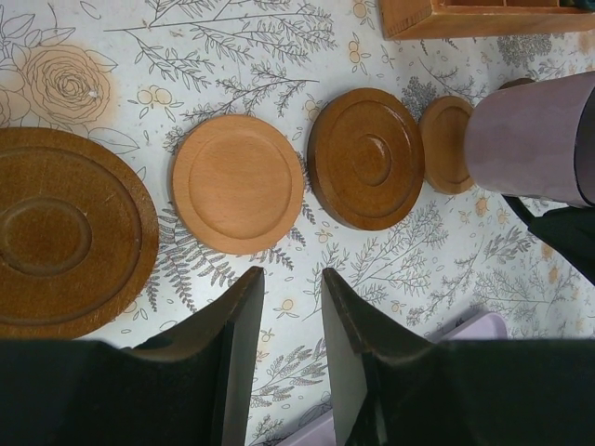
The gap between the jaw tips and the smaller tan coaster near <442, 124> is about 24.3 cm.
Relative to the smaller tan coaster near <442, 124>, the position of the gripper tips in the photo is lower.
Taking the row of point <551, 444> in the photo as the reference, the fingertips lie above it.
